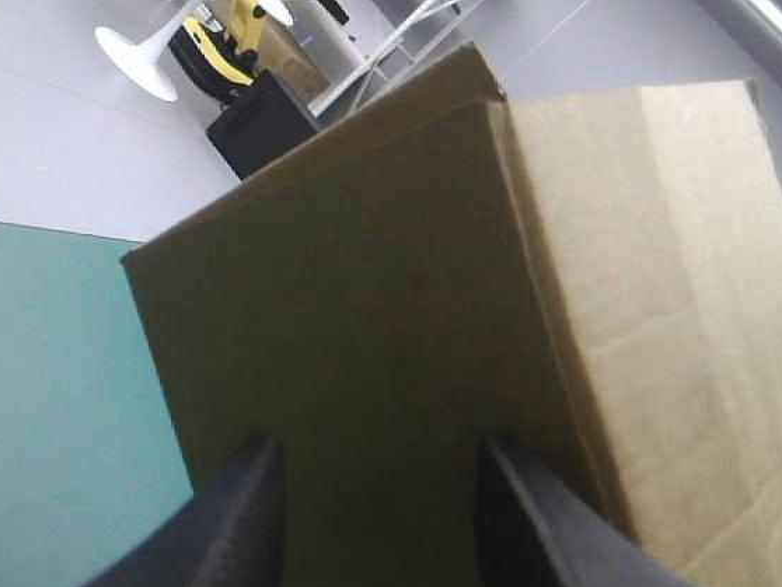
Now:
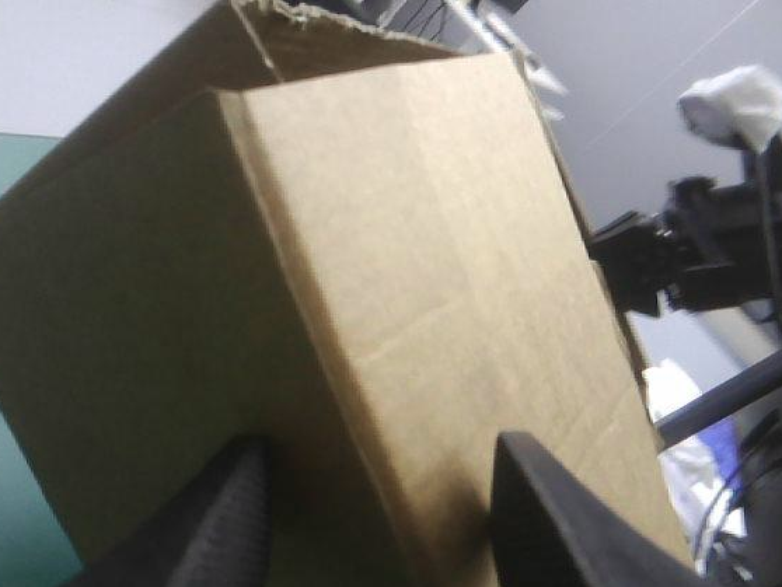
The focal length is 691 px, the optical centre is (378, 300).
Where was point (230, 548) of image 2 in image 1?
on the gripper
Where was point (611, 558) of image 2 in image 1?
on the gripper
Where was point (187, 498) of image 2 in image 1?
on the gripper
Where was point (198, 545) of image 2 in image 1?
on the gripper
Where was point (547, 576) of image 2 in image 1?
on the gripper
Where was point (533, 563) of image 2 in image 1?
on the gripper
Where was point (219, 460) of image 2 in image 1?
on the gripper
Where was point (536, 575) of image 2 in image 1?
on the gripper
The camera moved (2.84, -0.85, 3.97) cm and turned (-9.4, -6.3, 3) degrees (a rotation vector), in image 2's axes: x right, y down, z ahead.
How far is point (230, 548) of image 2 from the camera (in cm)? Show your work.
Same point in image 1: it moves with the camera, so can't triangulate
Estimated depth ≈ 9.3 cm
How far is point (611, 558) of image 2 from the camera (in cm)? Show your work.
Same point in image 1: it moves with the camera, so can't triangulate
Estimated depth ≈ 7.8 cm
